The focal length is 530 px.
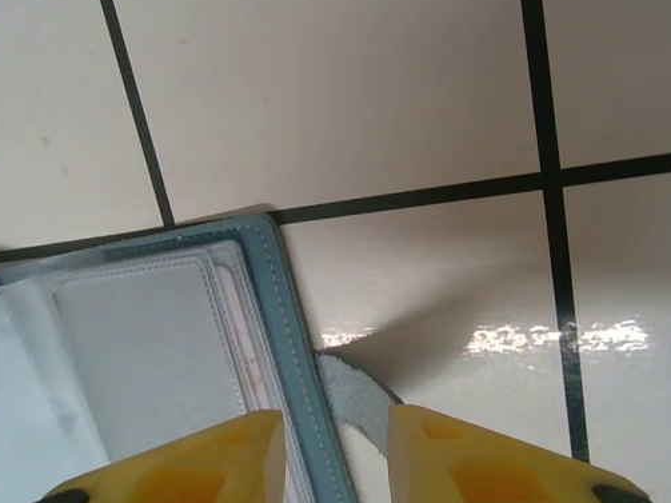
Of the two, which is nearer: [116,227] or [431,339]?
[431,339]

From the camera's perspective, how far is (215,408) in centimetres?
15.2

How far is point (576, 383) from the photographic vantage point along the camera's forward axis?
126mm

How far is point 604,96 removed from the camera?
10.5cm

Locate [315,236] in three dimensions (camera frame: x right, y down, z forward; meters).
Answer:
(-0.005, -0.004, 0.135)

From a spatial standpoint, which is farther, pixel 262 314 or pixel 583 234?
pixel 262 314

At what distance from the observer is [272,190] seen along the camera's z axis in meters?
0.134

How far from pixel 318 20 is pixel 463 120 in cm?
4.0

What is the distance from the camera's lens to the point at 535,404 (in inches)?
5.14

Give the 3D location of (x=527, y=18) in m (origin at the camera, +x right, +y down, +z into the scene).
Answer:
(0.038, -0.047, 0.105)

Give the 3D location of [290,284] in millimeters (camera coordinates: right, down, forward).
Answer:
(-12, 9, 139)

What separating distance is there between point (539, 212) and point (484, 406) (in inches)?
2.04

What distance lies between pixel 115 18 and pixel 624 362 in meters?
0.150

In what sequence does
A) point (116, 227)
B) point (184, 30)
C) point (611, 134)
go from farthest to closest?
point (116, 227), point (184, 30), point (611, 134)

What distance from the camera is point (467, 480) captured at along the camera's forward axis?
70 mm

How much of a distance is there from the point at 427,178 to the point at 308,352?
0.187 ft

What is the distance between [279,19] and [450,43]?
0.040 metres

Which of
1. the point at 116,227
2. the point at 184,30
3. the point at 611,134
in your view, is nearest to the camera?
the point at 611,134

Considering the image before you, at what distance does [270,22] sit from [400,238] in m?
0.059

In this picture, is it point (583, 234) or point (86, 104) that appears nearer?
point (583, 234)

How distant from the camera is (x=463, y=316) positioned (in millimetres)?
129

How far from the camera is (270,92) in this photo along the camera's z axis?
0.126 m

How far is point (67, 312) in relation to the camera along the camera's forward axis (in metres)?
0.159
